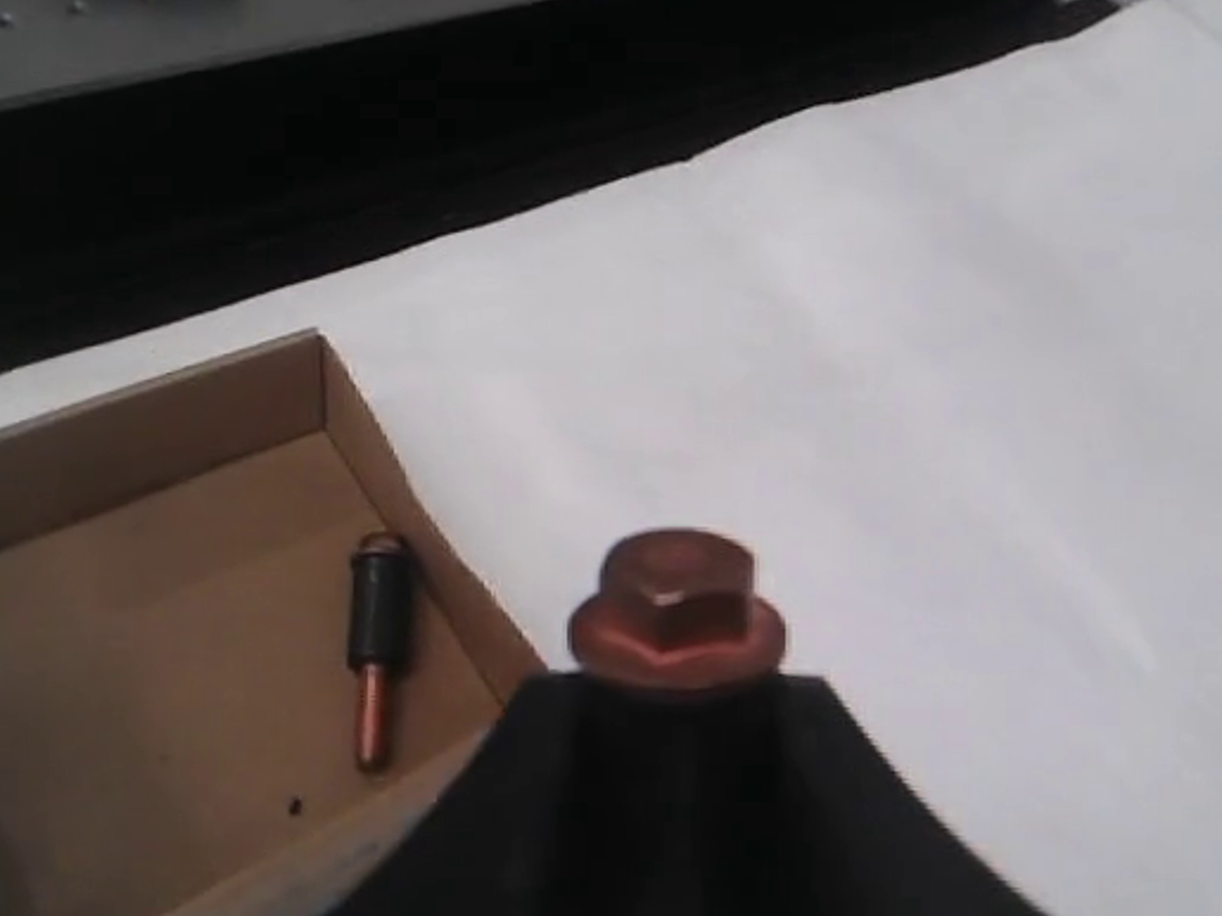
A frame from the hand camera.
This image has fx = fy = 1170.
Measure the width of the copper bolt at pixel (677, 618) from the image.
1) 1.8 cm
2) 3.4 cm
1
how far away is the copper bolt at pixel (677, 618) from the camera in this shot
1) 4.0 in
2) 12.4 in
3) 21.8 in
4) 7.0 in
1
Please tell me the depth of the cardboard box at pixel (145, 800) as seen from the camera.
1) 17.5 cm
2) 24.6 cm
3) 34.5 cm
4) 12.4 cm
3
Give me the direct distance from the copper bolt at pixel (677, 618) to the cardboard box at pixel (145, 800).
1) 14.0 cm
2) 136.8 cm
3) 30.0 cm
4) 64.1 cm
3
